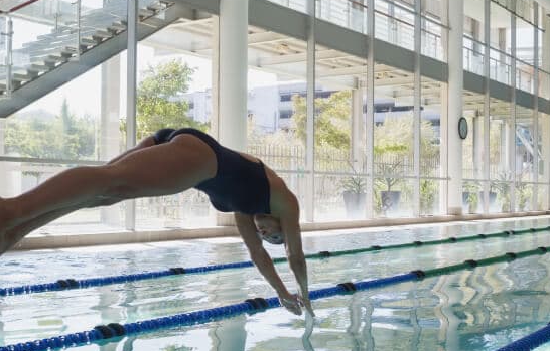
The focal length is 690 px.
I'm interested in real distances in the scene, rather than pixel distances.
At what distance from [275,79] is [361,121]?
3.34 m

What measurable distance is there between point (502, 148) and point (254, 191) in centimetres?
2091

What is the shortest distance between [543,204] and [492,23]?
664cm

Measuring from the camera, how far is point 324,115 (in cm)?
1918

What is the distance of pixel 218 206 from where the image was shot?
335cm

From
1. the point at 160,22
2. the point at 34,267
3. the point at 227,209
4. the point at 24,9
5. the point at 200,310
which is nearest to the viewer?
the point at 227,209

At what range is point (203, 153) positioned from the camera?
2848 mm

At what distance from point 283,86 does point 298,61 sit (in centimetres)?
106

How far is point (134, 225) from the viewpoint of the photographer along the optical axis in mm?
9893

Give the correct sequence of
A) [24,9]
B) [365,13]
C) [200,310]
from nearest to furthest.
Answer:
[200,310] < [24,9] < [365,13]

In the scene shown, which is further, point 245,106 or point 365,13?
point 365,13

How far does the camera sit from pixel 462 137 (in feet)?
59.0

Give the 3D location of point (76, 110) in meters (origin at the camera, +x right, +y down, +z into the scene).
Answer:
(-2.73, -0.90, 9.40)

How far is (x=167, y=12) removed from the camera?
11.1m

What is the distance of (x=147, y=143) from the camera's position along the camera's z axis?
303 centimetres

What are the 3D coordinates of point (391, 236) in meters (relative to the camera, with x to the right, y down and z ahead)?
(1.90, 1.01, 11.28)

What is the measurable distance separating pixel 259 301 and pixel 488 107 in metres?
16.9

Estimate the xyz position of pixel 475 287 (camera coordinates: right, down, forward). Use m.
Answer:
(1.66, 0.92, 5.69)

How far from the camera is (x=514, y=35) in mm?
22242

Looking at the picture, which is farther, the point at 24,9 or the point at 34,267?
the point at 24,9

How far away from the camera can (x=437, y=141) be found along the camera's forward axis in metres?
21.4

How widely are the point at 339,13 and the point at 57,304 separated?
1096 centimetres
